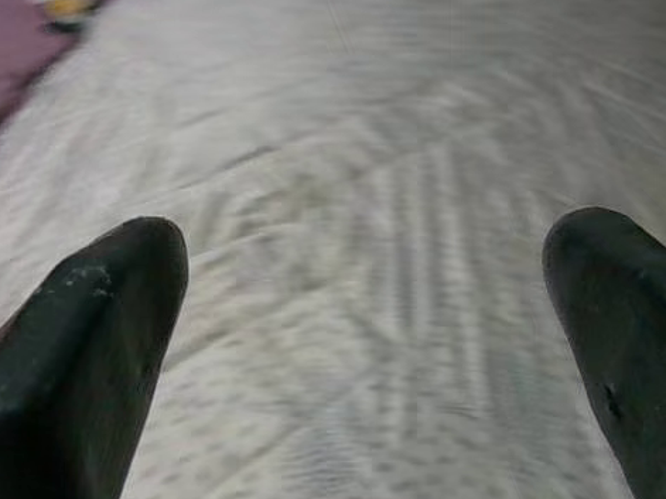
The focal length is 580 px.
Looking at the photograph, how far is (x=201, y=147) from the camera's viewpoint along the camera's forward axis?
617mm

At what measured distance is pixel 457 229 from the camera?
0.560m

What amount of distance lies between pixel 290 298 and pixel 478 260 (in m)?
0.180

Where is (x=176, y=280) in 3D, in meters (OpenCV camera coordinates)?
(-0.028, 0.005, 0.101)

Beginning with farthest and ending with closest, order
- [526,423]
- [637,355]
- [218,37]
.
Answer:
[218,37] > [526,423] > [637,355]

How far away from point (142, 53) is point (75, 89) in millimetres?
113

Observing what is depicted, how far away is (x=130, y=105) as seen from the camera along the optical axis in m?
0.663

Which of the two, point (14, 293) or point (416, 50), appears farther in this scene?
point (416, 50)

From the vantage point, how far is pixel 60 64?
711 millimetres

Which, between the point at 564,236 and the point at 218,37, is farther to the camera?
the point at 218,37

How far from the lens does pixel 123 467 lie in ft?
0.260

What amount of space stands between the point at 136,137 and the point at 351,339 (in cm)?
34.2

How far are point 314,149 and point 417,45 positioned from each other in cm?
30.5

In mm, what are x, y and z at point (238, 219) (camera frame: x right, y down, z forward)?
(-91, -28, 546)

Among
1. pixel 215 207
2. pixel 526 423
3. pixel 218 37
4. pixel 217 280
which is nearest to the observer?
pixel 526 423

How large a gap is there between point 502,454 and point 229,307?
23.5 centimetres

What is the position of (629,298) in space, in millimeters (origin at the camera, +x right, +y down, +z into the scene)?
(39, 6, 76)

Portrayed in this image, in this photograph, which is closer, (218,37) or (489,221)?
(489,221)

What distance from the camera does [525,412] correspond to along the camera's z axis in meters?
0.431

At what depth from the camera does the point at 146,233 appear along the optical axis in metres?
0.090

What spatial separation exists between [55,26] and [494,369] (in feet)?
2.298

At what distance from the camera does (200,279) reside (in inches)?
19.46

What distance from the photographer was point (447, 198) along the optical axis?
0.591 meters
